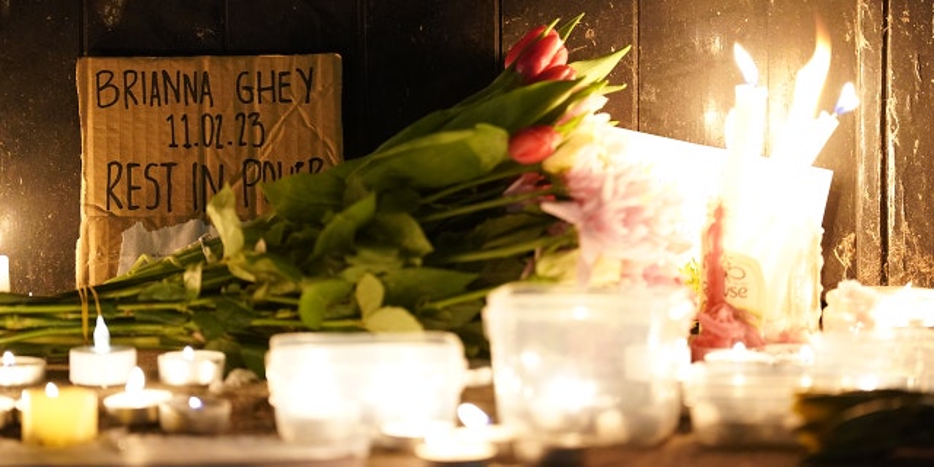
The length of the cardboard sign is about 0.24 metres.
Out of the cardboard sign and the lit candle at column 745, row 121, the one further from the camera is the cardboard sign.
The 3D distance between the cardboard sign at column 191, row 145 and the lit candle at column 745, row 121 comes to 0.51 metres.
